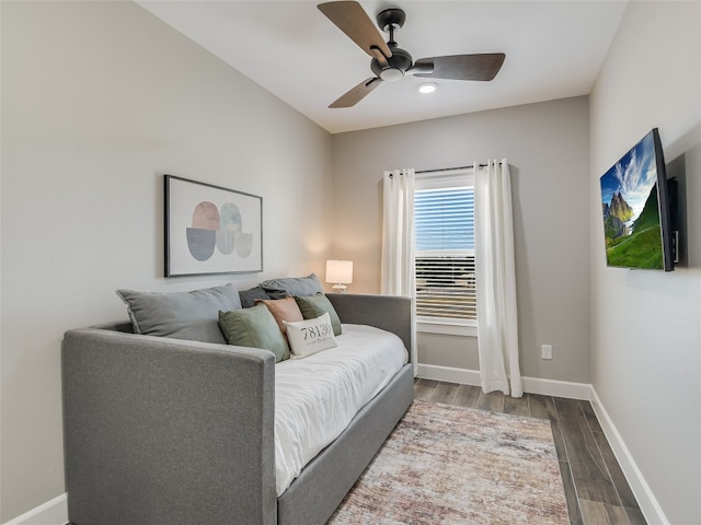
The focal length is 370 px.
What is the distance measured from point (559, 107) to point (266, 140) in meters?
2.56

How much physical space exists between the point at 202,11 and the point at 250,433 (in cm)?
225

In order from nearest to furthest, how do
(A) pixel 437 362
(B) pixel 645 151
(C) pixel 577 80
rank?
(B) pixel 645 151, (C) pixel 577 80, (A) pixel 437 362

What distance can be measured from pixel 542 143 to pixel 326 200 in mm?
2167

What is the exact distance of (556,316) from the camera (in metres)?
3.28

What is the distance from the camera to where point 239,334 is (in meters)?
2.00

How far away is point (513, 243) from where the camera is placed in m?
3.35

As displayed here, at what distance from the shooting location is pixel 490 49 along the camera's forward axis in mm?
2496

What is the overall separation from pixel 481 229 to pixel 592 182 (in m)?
0.95

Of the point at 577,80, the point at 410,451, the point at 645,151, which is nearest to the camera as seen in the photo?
the point at 645,151

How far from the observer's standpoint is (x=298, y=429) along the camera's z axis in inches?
58.9

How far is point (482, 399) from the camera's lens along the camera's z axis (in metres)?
3.22

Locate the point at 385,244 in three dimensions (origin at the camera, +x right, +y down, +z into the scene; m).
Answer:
(0.36, -0.19, 3.84)

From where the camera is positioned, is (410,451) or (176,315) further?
(410,451)

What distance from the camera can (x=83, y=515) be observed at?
1.68 m

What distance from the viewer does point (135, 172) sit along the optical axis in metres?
2.07

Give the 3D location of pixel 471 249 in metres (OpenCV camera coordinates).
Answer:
(1.18, -0.12, 3.62)

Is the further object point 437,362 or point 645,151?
point 437,362

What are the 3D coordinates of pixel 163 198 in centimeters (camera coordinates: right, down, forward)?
(-112, -38, 222)

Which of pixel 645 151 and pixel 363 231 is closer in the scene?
pixel 645 151

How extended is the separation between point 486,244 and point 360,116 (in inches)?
68.9

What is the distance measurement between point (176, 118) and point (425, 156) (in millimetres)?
2351

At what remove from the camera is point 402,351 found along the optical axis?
2.88m
